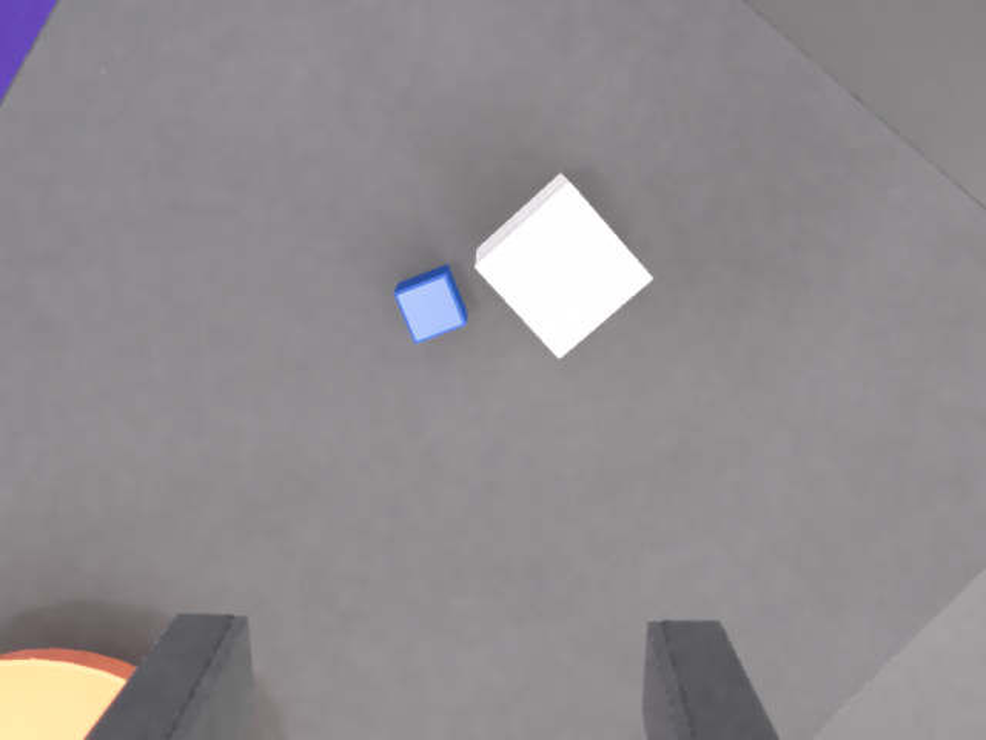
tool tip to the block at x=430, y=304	261 millimeters
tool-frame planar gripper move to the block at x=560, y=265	Right by 30 millimeters, up by 21 millimeters
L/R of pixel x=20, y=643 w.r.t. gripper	Left
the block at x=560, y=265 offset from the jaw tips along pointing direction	241 millimeters
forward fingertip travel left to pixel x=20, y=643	278 millimeters
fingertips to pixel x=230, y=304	308 millimeters
